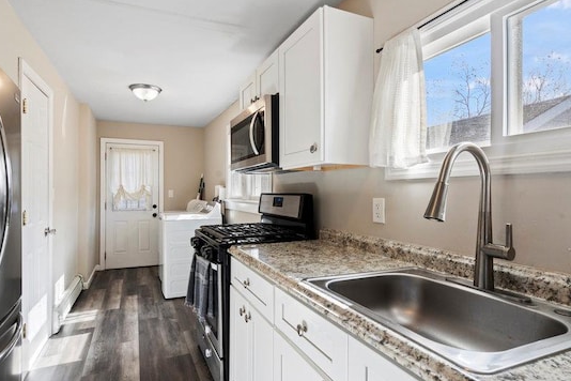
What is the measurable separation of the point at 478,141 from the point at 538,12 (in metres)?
0.43

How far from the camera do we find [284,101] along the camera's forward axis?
1.81 meters

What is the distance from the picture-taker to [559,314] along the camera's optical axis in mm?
853

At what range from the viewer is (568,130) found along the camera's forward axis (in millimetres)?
958

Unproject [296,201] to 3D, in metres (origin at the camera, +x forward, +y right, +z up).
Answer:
(2.09, 0.07, -0.07)

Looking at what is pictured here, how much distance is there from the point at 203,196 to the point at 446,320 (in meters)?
4.36

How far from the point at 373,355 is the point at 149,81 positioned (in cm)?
306

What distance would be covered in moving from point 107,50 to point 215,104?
159 centimetres

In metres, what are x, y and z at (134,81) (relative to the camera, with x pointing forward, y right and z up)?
(2.94, -1.49, 1.06)

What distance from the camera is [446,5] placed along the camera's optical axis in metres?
1.27

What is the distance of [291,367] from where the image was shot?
1125 millimetres

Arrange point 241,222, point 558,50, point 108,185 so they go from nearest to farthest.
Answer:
point 558,50 < point 241,222 < point 108,185

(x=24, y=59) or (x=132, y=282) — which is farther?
(x=132, y=282)

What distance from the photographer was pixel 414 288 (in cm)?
121

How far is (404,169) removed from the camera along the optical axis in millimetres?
1434

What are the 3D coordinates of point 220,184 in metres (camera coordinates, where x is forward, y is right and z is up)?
(4.38, -0.93, 0.09)

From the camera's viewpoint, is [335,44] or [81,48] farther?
[81,48]

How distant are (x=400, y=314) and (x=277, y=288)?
0.46 metres

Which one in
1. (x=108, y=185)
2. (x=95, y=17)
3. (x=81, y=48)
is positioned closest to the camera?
(x=95, y=17)

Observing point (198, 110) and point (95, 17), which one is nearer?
point (95, 17)

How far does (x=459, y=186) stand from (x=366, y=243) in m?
0.54

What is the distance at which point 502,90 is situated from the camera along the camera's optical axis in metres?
1.12

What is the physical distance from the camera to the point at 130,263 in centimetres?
475
